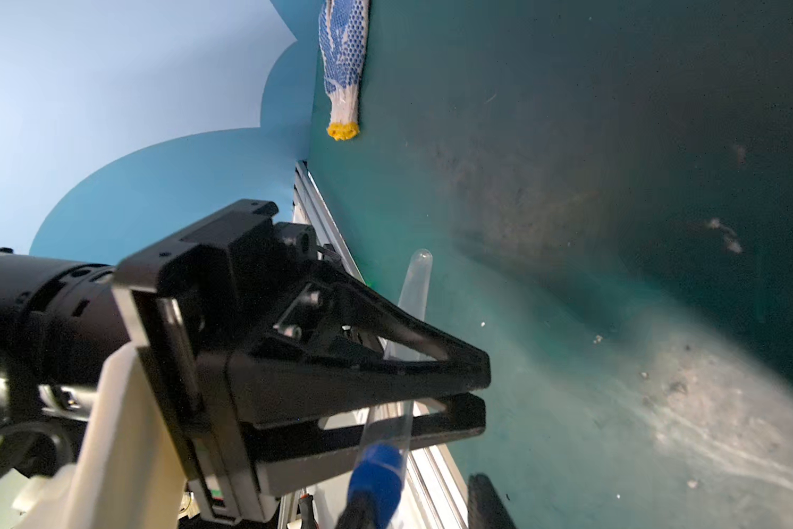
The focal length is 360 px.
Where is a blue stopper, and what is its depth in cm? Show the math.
Location: (379, 470)
Endpoints: (349, 485), (400, 497)
Size in pixels = √((400 − 349)² + (497 − 485)²) = 52 px
Physical size ≈ 1.3 cm
Distance from the camera = focal length × physical size / size in pixels = 360 × 1.3 / 52 = 9.0 cm
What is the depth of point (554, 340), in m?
0.171
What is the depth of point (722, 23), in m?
0.111
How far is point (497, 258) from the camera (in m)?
0.201
